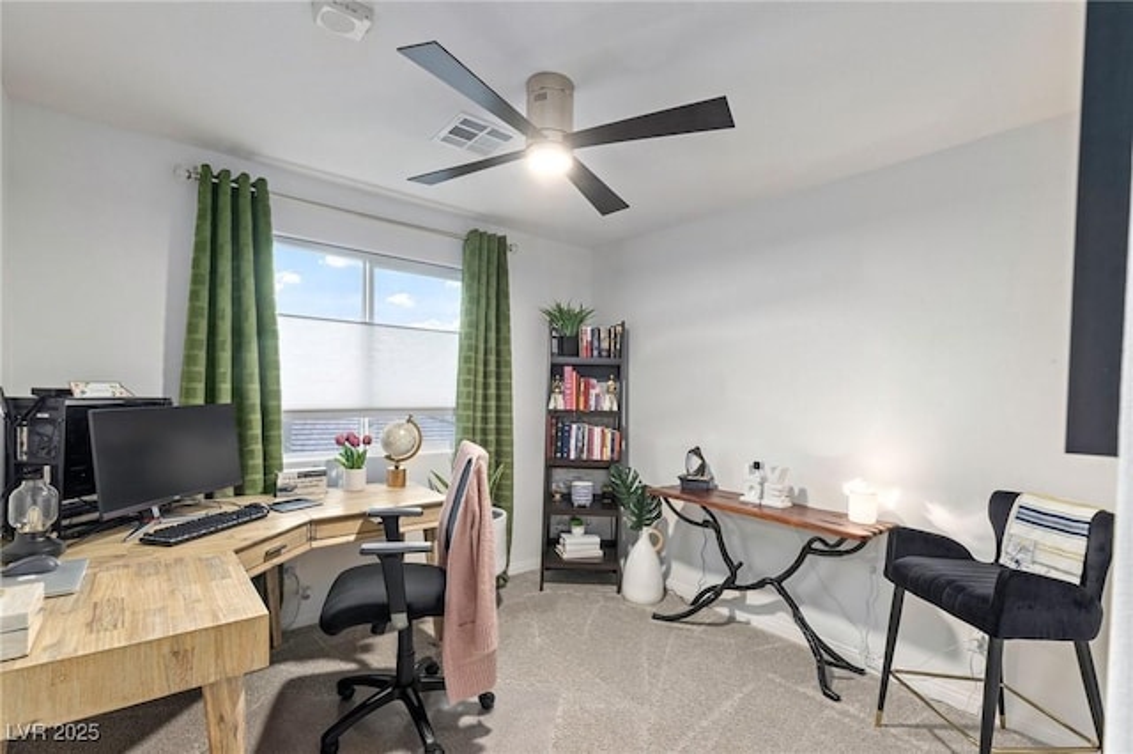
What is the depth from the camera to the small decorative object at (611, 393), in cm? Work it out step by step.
Edge pixels: (610, 375), (610, 411)
Physical size across the view ~ 25.8 cm
Size in pixels = 411 - 375 = 36 px
Focal length ~ 540 px
Distance = focal length * physical size / size in pixels = 540 * 25.8 / 36 = 387.0 cm
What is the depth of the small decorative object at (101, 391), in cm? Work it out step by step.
Edge pixels: (70, 390), (130, 390)
Physical size across the view ~ 24.6 cm
Size in pixels = 130 - 70 = 60 px
Distance = focal length * physical size / size in pixels = 540 * 24.6 / 60 = 221.4 cm
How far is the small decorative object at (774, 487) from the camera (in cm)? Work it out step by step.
Edge pixels: (776, 466), (776, 508)
Physical size across the view ~ 22.4 cm
Size in pixels = 508 - 466 = 42 px
Distance = focal length * physical size / size in pixels = 540 * 22.4 / 42 = 288.0 cm
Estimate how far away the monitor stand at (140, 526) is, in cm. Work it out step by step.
Edge pixels: (123, 540), (161, 506)
Physical size across the view ~ 20.2 cm
Size in pixels = sqrt((161 - 123)**2 + (540 - 506)**2) = 51 px
Distance = focal length * physical size / size in pixels = 540 * 20.2 / 51 = 213.9 cm
